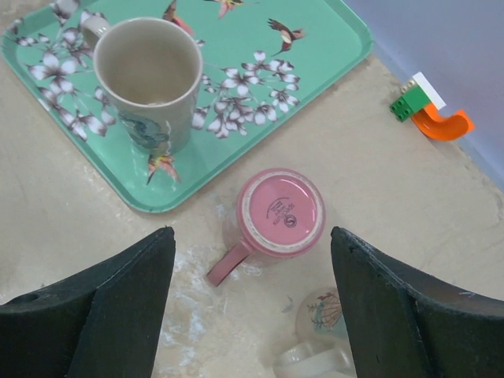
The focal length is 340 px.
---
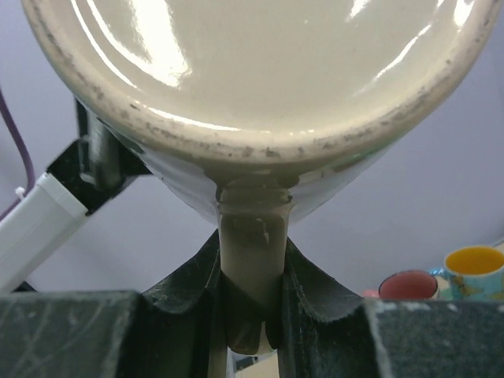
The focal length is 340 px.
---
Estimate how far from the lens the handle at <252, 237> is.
9.1 cm.
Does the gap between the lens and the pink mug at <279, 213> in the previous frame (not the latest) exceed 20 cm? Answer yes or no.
Yes.
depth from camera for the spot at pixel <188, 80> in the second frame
6.6 cm.
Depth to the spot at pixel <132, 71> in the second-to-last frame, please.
34.8 cm.
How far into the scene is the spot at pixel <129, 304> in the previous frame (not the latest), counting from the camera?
9.9 cm.
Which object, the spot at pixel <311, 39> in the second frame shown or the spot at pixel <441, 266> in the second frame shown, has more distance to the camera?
The spot at pixel <441, 266> in the second frame shown.
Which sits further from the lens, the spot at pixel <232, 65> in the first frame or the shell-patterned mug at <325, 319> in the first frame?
The spot at pixel <232, 65> in the first frame.
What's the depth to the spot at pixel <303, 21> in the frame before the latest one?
53.0 cm.
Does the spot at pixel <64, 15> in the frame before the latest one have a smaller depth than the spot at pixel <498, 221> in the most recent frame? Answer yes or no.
Yes.
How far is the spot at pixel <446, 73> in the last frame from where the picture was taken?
6.4 cm.
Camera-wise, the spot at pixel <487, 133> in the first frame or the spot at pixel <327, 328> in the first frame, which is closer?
The spot at pixel <327, 328> in the first frame.
